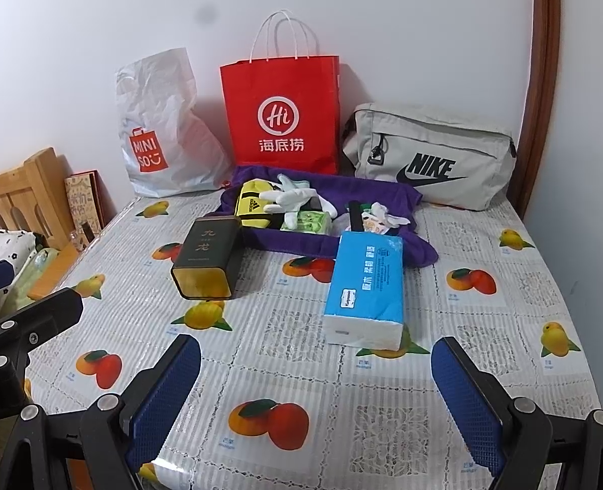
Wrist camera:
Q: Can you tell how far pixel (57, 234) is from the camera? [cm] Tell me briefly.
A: About 88.8 cm.
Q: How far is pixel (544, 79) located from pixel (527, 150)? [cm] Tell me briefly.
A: Roughly 19.9 cm in a straight line.
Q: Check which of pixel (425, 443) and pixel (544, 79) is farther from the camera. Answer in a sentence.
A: My answer is pixel (544, 79).
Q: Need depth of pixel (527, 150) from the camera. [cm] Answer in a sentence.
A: That's 61.7 cm.
